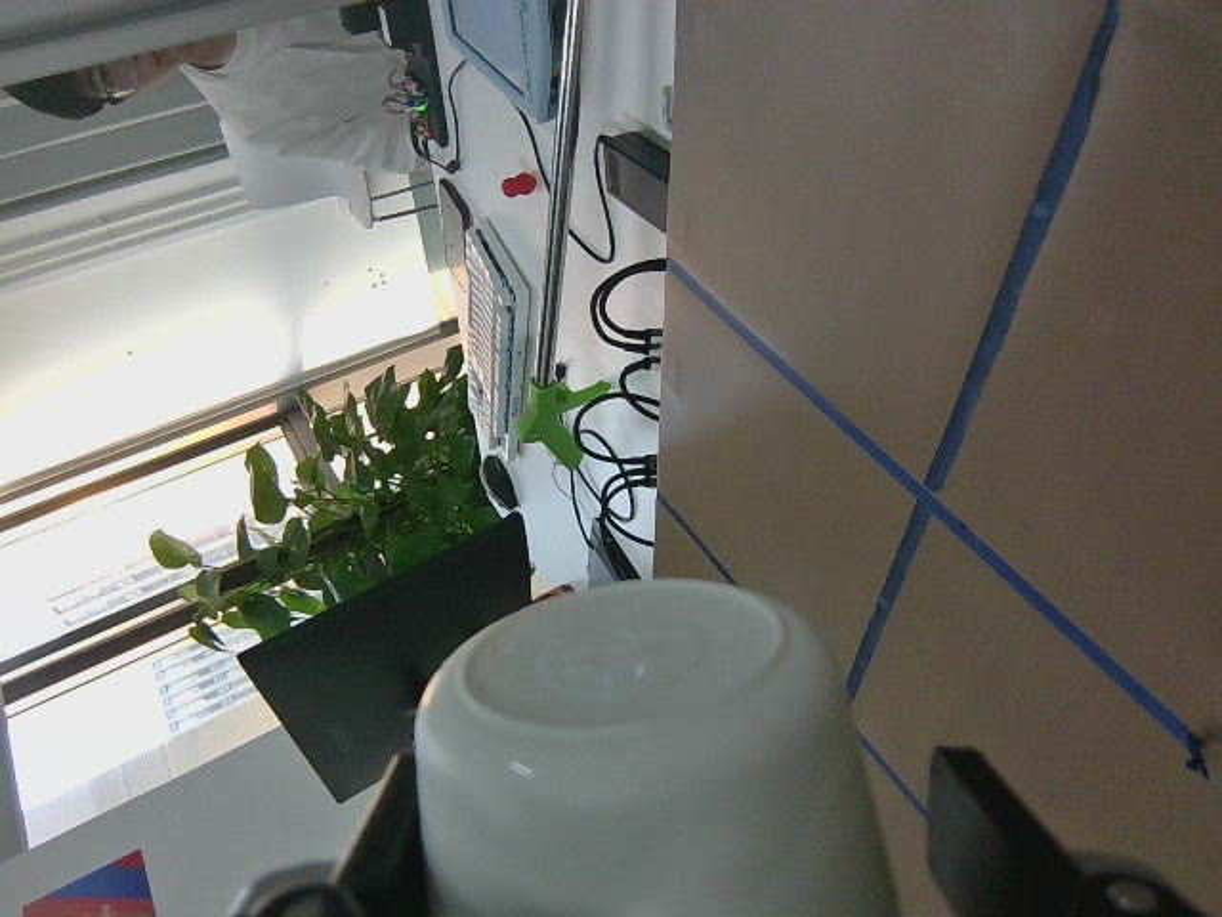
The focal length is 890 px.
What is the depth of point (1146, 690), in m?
0.376
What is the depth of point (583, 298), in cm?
92.6
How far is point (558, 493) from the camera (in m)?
1.284
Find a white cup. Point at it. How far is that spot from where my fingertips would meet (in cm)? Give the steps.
Where the fingertips would meet: at (680, 778), depth ≈ 16.0 cm
White cup: at (638, 749), depth ≈ 10.6 cm
Ahead = object depth - fingertip depth = 10.6 - 16.0 = -5.4 cm
Right of the fingertips ≈ -0.9 cm
Down from the fingertips ≈ -2.3 cm
Total distance = sqrt(ahead^2 + right^2 + down^2) = sqrt((-5.4)^2 + (-0.9)^2 + (-2.3)^2) = 5.9 cm
